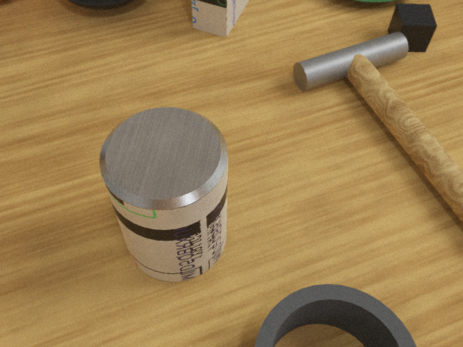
Q: What's nearer the camera in this picture, the cube @ (414, 24) or the can @ (168, 190)?
A: can
Q: What's nearer the camera in this picture, pixel (310, 63) or pixel (392, 248)?
A: pixel (392, 248)
Q: What's nearer the camera in this picture, the hammer @ (388, 106) or pixel (339, 44)?
A: hammer @ (388, 106)
Q: What's nearer the camera in this picture, pixel (203, 152) or pixel (246, 28)?
A: pixel (203, 152)
